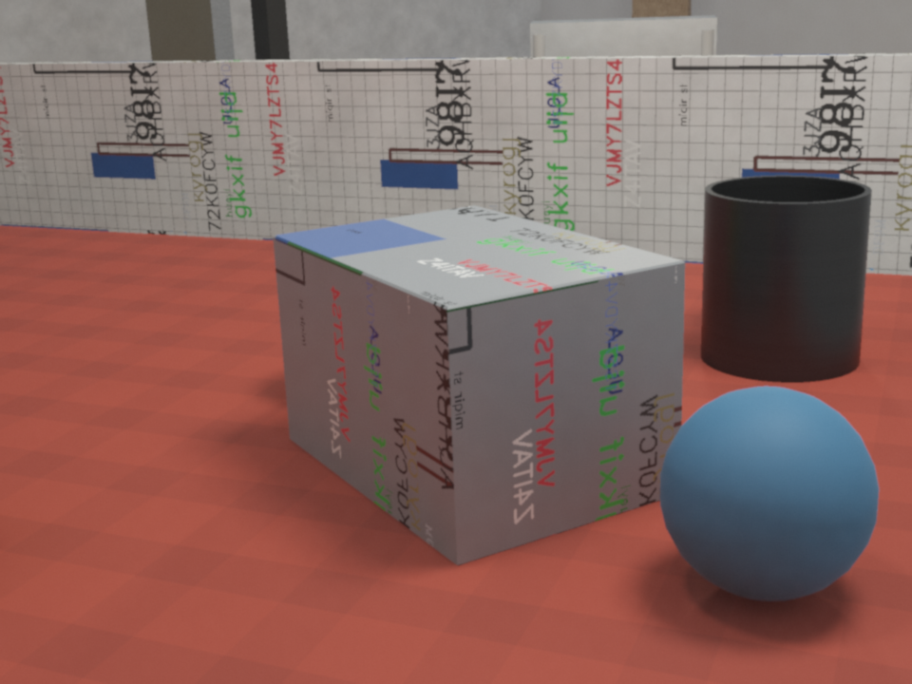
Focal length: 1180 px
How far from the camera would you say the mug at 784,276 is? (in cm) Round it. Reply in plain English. Roughly 55 centimetres from the viewpoint.
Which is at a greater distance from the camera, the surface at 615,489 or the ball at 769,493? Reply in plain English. The more distant is the surface at 615,489.
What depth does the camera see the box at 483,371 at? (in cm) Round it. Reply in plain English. It's 39 centimetres away.
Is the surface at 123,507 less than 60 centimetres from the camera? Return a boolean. true
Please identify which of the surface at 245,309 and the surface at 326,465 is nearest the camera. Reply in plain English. That's the surface at 326,465.
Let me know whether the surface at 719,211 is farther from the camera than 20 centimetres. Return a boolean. true
